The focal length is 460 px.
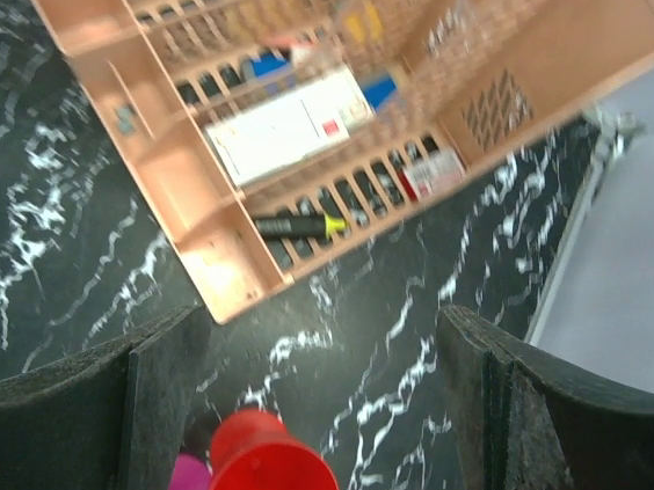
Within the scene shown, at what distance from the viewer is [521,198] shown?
54.2cm

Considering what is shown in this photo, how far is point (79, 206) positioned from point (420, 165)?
343mm

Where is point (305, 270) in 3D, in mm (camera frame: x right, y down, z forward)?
(-21, 26, 459)

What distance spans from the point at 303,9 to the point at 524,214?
0.340 meters

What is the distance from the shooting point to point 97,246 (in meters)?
0.428

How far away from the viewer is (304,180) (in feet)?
1.489

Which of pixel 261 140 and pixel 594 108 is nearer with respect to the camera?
pixel 261 140

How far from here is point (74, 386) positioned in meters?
0.079

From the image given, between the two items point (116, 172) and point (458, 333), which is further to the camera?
point (116, 172)

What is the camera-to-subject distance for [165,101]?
1.451 ft

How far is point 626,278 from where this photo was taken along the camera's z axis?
1.576 feet

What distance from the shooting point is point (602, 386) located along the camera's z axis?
7.8 centimetres

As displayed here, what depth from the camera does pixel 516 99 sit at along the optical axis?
1.324 ft

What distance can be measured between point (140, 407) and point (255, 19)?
0.436 metres

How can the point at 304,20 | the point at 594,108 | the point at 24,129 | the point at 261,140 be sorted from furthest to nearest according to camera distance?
the point at 594,108, the point at 304,20, the point at 24,129, the point at 261,140

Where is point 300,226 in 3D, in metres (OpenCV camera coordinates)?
(-0.025, -0.018, 0.453)

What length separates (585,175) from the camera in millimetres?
571

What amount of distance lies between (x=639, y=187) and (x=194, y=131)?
1.717 feet

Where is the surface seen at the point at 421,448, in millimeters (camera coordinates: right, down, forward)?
(98, 211, 460)

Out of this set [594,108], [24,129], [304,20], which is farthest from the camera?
[594,108]

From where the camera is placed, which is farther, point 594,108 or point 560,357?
point 594,108

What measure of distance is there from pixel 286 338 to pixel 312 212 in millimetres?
132

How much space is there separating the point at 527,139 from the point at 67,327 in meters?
0.412
